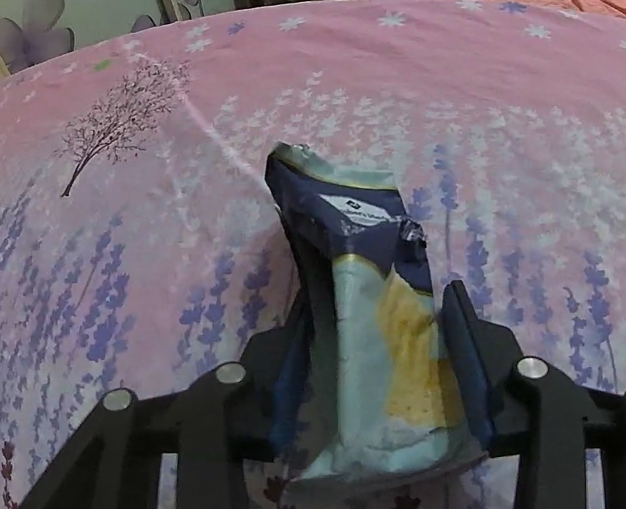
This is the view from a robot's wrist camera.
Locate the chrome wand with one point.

No chrome wand in this image

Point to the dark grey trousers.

Not in this picture

Camera distance of the pink floral table cover located at (130, 173)? A rough figure will do.

189 millimeters

